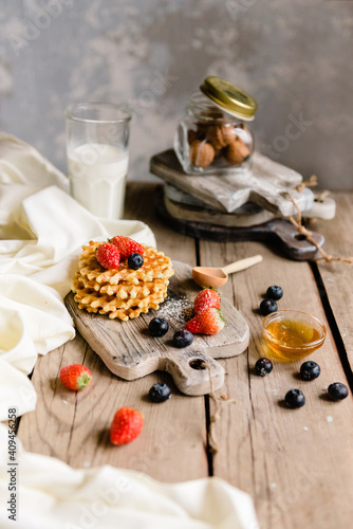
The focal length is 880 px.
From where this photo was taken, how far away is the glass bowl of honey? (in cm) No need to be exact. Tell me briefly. 85 cm from the camera.
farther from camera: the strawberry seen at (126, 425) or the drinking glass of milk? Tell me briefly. Looks like the drinking glass of milk.
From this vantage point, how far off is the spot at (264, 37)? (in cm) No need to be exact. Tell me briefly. Looks like 110 cm.
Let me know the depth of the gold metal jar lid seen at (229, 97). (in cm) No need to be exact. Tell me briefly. It's 97 cm away.
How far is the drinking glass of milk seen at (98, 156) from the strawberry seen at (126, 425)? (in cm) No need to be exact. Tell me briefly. About 40 cm apart.
